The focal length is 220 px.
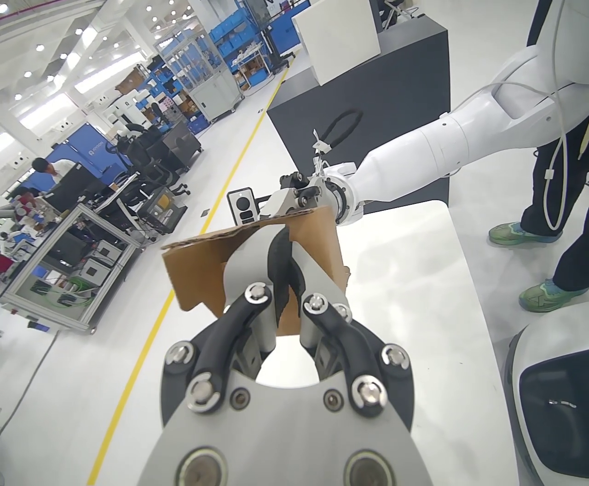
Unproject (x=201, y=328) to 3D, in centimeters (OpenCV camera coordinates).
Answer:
(-64.1, 62.5, 163.4)

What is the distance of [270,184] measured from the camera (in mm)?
2408

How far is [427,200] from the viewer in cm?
123.9

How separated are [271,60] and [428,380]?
7.631 m

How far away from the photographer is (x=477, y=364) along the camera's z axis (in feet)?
1.152

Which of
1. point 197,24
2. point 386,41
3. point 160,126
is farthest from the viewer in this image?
point 197,24

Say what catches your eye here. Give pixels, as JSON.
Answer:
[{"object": "carton", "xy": [202, 269]}]

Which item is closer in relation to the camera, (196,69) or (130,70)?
(196,69)

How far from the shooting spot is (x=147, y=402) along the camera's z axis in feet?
4.818

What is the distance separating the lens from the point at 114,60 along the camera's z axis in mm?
6079

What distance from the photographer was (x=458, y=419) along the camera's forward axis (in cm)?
32.3

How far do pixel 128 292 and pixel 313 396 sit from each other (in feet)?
10.105

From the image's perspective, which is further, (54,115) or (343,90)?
(54,115)

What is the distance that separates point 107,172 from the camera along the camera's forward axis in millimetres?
4685

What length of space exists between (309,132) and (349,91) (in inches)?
9.48

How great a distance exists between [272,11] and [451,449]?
8.745m

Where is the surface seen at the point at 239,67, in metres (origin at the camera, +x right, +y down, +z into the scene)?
(-1.329, -5.007, 5.977)

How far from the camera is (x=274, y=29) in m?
5.862
